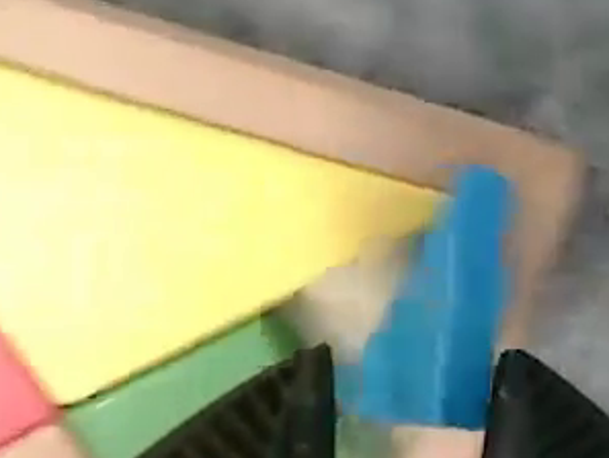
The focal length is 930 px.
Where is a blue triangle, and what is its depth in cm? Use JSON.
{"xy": [421, 372], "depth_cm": 13.4}
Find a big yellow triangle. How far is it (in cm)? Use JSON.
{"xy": [115, 233], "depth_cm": 14.2}
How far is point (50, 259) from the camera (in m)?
0.14
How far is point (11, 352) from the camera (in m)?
0.15
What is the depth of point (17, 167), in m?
0.14
